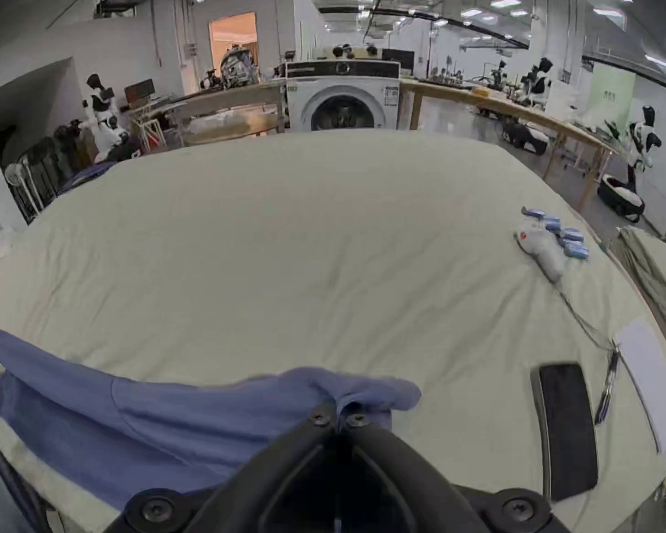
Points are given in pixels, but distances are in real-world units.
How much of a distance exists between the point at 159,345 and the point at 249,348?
0.417ft

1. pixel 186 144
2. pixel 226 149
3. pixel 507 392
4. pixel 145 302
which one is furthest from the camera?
pixel 186 144

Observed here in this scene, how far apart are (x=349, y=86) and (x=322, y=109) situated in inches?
7.97

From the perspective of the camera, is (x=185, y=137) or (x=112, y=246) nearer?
(x=112, y=246)

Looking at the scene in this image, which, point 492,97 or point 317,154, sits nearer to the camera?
point 317,154

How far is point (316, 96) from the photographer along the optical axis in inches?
47.50

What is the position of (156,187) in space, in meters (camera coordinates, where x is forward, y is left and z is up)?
(0.618, 0.499, 0.236)

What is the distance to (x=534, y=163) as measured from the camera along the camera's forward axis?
2.61 meters

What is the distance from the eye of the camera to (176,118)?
142.5cm

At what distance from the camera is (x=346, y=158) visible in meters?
0.65

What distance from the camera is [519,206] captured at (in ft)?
1.62

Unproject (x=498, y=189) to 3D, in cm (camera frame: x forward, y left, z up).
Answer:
(55.1, -40.9, 20.1)

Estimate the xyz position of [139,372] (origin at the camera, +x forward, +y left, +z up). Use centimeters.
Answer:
(24.5, 23.9, -12.4)

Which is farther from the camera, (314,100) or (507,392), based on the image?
(314,100)

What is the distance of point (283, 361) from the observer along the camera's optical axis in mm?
260

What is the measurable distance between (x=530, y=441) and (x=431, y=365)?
5.55 inches

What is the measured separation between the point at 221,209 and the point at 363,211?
0.28 meters

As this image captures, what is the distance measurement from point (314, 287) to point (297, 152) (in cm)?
52.1

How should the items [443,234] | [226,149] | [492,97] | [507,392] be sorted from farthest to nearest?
[492,97], [226,149], [443,234], [507,392]

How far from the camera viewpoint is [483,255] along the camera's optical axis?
370 mm

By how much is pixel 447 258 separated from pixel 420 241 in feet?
0.17

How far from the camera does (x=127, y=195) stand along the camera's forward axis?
60.7 cm

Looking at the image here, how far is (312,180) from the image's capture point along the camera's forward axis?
1.825 feet
